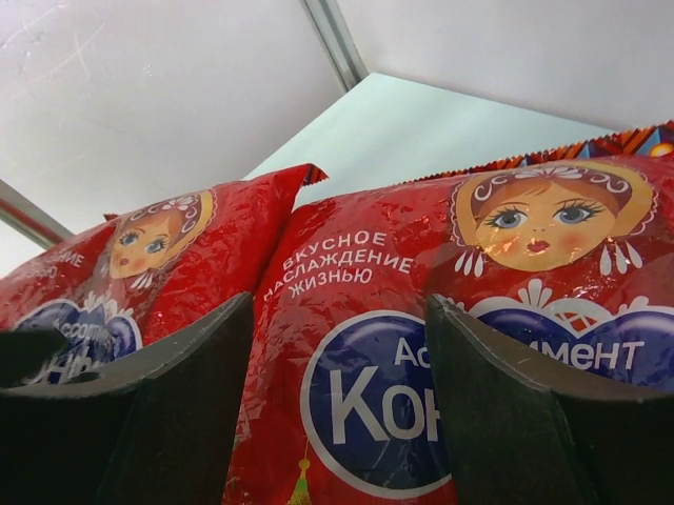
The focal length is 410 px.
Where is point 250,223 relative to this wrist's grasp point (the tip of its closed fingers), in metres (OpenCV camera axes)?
(-0.044, -0.032, 0.054)

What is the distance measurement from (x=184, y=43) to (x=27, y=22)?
14.1 centimetres

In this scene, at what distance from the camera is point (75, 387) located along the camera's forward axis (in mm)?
66

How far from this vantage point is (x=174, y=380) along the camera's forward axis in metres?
0.079

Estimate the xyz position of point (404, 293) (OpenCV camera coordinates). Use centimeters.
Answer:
(2.3, 1.4, 15.0)

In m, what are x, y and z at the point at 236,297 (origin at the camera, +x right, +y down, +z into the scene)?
(-0.035, 0.014, 0.135)

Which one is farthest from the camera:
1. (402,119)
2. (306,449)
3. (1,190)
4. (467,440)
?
(402,119)

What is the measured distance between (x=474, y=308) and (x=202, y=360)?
0.278 feet

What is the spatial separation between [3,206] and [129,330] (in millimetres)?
242

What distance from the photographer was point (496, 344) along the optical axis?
95 millimetres

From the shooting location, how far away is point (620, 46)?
0.260m

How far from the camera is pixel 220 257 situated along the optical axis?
0.192 meters

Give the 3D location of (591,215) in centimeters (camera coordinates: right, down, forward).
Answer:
(8.3, -1.3, 13.6)

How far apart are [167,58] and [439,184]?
401mm

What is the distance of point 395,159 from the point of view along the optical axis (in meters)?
0.392

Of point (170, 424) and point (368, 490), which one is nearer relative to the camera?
point (170, 424)

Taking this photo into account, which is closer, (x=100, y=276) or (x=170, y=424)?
(x=170, y=424)

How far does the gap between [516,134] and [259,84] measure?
0.325 meters

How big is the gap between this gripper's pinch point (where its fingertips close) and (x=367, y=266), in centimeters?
2.3

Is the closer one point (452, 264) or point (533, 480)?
point (533, 480)

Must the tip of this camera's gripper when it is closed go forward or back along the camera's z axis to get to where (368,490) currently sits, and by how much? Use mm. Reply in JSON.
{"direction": "back", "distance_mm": 33}

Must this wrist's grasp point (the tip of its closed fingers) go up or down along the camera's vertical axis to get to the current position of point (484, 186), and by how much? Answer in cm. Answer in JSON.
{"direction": "up", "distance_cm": 4.6}

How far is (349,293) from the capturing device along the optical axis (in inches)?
6.27

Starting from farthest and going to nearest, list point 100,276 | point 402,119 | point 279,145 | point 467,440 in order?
point 279,145 > point 402,119 > point 100,276 > point 467,440

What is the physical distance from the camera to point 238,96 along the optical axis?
1.671ft

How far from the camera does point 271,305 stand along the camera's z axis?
6.96 inches

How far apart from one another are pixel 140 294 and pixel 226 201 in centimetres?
6.0
